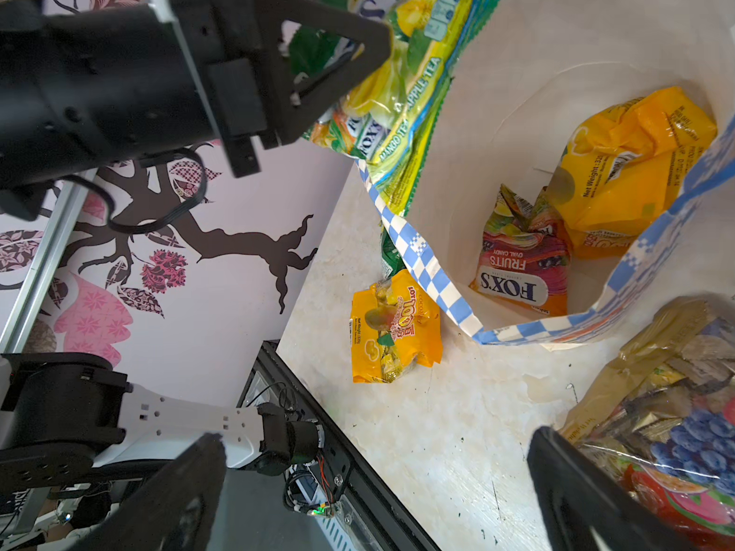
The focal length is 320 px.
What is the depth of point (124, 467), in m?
0.345
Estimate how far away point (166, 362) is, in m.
0.669
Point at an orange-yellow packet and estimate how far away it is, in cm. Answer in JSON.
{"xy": [634, 150], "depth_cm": 28.3}
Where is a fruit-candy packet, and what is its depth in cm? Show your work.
Location: (393, 324)
Endpoints: (392, 277), (398, 376)
Apparent span = sqrt((398 - 392)^2 + (376 - 277)^2) = 99 px
Real span ≈ 13.8 cm
Depth = focal length * real span / apparent span = 320 * 13.8 / 99 = 44.6 cm
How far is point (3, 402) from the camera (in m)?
0.271
